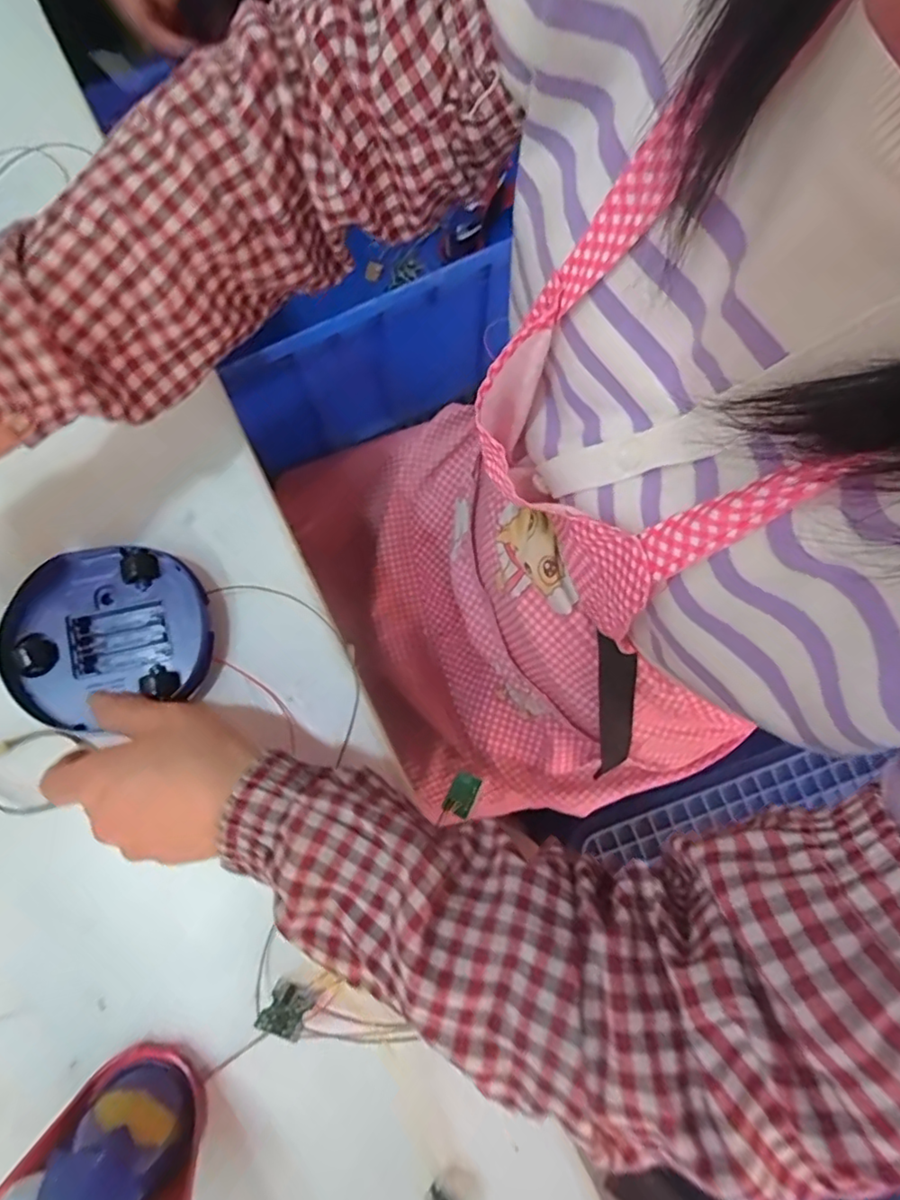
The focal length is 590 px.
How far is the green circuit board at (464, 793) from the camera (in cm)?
34.9
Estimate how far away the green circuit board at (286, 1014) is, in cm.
30.5
